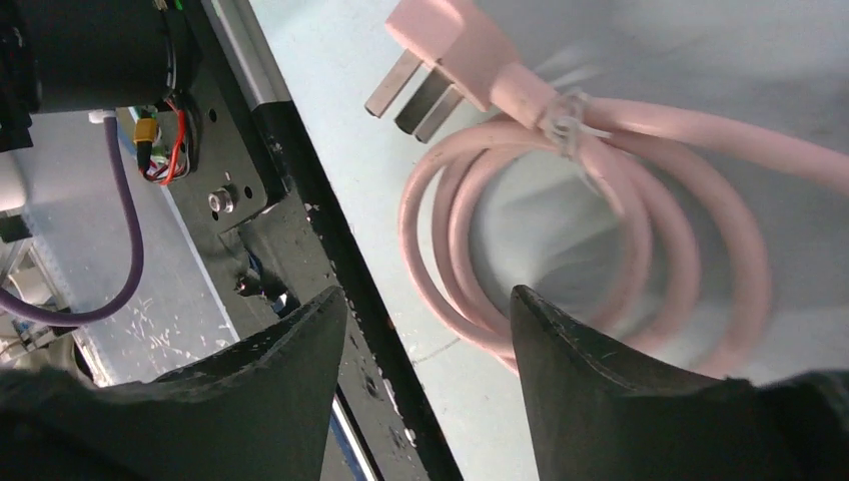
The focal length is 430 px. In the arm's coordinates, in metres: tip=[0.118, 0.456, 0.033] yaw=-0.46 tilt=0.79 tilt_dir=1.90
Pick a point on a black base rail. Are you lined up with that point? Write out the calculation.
Black base rail: at (300, 200)
Going straight down, the gripper lands at: (448, 278)
Gap right in the picture ≈ -0.085 m
Gap up in the picture ≈ 0.016 m
Picture right, in the arm's axes = (cos(yaw), sin(yaw)) = (cos(-0.46), sin(-0.46)) = (0.896, -0.444)
Picture up, in the arm's axes = (-sin(yaw), cos(yaw)) = (0.444, 0.896)
Move = gap right × picture right + gap up × picture up = -0.085 × (0.896, -0.444) + 0.016 × (0.444, 0.896) = (-0.069, 0.052) m
Goal = tip + move = (0.118, 0.456) + (-0.069, 0.052) = (0.049, 0.508) m
Distance to move = √((-0.069)² + 0.052²) = 0.086 m
Lined up (within 0.02 m)? 0.086 ≥ 0.02, so no
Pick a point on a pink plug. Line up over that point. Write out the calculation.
Pink plug: at (441, 40)
Going straight down, the gripper lands at: (448, 278)
Gap right in the picture ≈ 0.018 m
Gap up in the picture ≈ 0.077 m
Picture right, in the arm's axes = (cos(yaw), sin(yaw)) = (cos(-0.46), sin(-0.46)) = (0.896, -0.444)
Picture up, in the arm's axes = (-sin(yaw), cos(yaw)) = (0.444, 0.896)
Move = gap right × picture right + gap up × picture up = 0.018 × (0.896, -0.444) + 0.077 × (0.444, 0.896) = (0.050, 0.061) m
Goal = tip + move = (0.118, 0.456) + (0.050, 0.061) = (0.168, 0.517) m
Distance to move = √(0.050² + 0.061²) = 0.079 m
Lined up before moving (within 0.02 m)? 0.079 ≥ 0.02, so no
